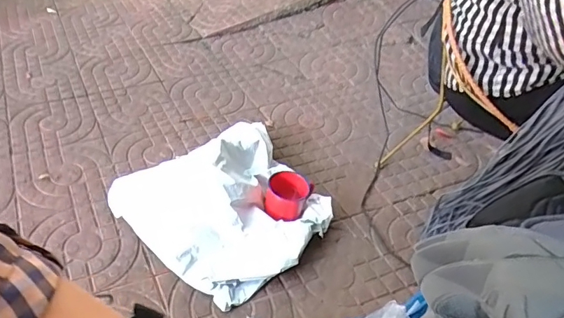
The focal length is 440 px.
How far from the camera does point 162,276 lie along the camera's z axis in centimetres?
90.1

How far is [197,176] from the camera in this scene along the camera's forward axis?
3.241 ft

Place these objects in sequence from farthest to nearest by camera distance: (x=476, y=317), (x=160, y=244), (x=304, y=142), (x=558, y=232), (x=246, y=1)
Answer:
1. (x=246, y=1)
2. (x=304, y=142)
3. (x=160, y=244)
4. (x=558, y=232)
5. (x=476, y=317)

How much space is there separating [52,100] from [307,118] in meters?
0.82

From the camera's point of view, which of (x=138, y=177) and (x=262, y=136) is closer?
(x=138, y=177)

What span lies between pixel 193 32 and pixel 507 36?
4.049ft

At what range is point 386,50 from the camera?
1822mm

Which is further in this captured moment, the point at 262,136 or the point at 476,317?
the point at 262,136

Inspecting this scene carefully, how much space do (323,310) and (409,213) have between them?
1.260 feet

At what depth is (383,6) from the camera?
6.390ft

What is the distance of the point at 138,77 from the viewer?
4.932 ft

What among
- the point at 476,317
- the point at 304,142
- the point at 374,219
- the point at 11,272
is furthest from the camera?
the point at 304,142

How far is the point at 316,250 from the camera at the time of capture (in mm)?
1036

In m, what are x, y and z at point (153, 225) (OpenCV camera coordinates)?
(-0.290, 0.150, 0.960)

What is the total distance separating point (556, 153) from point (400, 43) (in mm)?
1044

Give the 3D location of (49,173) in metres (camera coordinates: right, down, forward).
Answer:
(-0.598, 0.037, 1.057)

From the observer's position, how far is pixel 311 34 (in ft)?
5.96

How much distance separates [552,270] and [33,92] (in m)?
1.43

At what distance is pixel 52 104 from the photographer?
4.342 feet

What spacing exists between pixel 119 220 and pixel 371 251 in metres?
0.58

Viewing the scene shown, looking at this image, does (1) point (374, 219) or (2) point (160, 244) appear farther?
(1) point (374, 219)

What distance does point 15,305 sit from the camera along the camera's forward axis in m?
0.22

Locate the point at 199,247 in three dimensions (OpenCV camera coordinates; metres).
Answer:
(-0.181, 0.193, 0.946)
